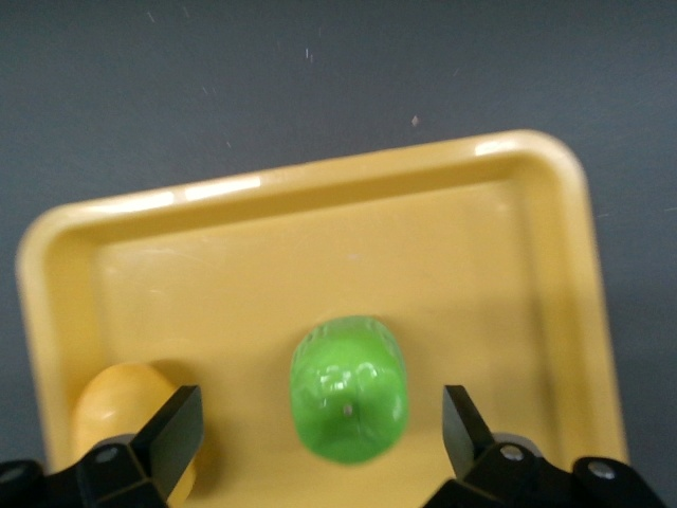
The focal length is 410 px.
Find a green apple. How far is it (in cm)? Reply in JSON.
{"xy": [350, 389], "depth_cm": 18.2}
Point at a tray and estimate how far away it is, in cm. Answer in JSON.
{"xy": [317, 266], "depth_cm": 26.1}
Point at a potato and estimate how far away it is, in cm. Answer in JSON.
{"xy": [121, 407], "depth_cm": 21.5}
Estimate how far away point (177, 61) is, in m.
0.261
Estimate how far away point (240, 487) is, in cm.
26.4
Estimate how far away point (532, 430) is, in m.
0.260
